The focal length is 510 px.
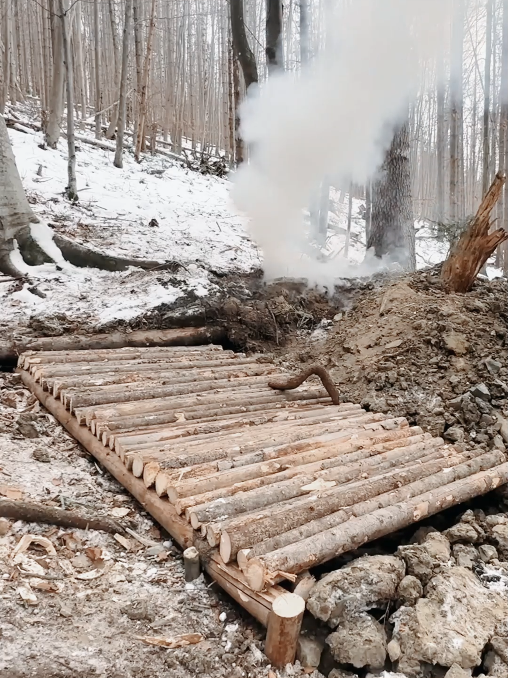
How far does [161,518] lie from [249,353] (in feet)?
12.0

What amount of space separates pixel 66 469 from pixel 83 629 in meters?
1.60

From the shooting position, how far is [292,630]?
2203mm

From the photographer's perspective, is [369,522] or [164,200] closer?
[369,522]

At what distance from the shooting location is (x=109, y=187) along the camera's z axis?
10828 millimetres

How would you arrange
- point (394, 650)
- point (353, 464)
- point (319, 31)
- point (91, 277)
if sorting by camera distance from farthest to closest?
point (319, 31) > point (91, 277) > point (353, 464) > point (394, 650)

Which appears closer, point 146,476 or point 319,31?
point 146,476

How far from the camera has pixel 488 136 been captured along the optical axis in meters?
13.2

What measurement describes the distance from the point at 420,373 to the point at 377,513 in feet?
8.41

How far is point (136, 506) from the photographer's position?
11.1ft

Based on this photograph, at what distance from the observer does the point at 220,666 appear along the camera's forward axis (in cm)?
220

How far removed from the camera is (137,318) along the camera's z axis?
640cm

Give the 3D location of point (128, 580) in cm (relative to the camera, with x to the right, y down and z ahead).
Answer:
(-65, 126, 267)

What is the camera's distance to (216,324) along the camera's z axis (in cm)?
669

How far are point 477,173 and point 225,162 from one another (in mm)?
17925

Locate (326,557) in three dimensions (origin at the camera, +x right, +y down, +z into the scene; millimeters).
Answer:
(372, 1126, 2652)

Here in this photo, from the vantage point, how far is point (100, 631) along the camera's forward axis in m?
2.27

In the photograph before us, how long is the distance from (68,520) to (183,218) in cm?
787

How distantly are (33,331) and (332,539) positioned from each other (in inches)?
176

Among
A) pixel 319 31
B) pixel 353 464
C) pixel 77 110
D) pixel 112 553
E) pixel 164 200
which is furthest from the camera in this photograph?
pixel 77 110

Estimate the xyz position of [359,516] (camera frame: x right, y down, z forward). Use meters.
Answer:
(0.61, 1.03, 2.97)

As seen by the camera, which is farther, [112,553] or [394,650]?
[112,553]

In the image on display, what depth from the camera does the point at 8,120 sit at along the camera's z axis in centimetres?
1234
